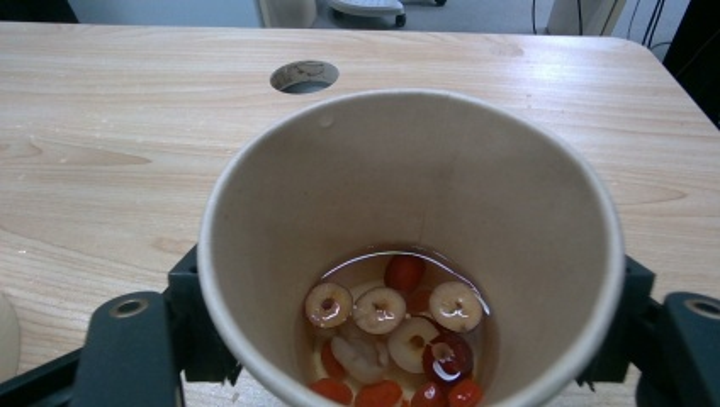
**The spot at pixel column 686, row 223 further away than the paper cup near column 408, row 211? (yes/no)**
Yes

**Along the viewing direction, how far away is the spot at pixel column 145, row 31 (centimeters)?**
Approximately 34.0 cm.

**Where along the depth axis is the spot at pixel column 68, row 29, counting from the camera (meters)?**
0.351 m from the camera.

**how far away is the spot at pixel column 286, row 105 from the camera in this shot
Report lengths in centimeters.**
That's 24.2 cm.

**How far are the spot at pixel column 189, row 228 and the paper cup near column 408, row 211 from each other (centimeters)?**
About 10.7 cm apart.

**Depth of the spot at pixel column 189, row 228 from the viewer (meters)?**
That's 0.172 m.

